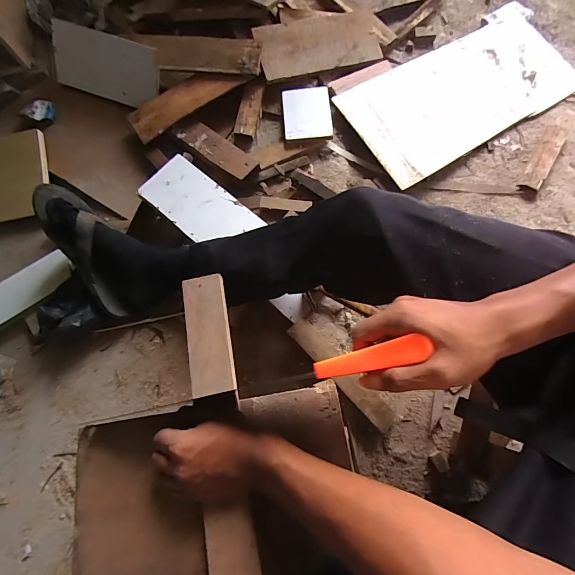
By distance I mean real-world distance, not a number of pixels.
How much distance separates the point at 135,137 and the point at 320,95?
0.430 meters

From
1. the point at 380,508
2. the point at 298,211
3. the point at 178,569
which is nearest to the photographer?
the point at 380,508

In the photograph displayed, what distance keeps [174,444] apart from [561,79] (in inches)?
43.62

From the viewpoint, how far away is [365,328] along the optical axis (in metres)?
0.301

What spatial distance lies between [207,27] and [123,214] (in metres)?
0.544

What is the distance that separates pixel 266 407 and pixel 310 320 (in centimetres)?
26.5

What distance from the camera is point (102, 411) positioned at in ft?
2.108

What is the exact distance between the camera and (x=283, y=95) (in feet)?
2.564

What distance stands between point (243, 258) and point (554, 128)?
29.76 inches

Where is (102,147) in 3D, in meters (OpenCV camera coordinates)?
(-0.433, -0.328, 0.813)

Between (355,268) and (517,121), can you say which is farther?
(517,121)

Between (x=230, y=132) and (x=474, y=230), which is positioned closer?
(x=474, y=230)

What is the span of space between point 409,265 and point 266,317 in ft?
1.065

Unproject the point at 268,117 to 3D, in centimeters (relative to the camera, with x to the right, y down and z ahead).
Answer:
(-4.5, -39.5, 80.6)

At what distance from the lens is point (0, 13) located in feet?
2.670

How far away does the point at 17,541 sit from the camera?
589mm

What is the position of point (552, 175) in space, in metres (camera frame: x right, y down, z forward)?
(0.570, -0.241, 0.747)

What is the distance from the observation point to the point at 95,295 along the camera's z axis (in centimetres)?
64.0

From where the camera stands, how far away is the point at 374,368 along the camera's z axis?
288 millimetres

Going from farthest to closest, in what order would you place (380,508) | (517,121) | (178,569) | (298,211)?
1. (517,121)
2. (298,211)
3. (178,569)
4. (380,508)

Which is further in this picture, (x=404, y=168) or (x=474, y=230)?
(x=404, y=168)

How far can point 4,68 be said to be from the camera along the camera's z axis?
0.858 m

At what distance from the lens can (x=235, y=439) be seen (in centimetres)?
35.1
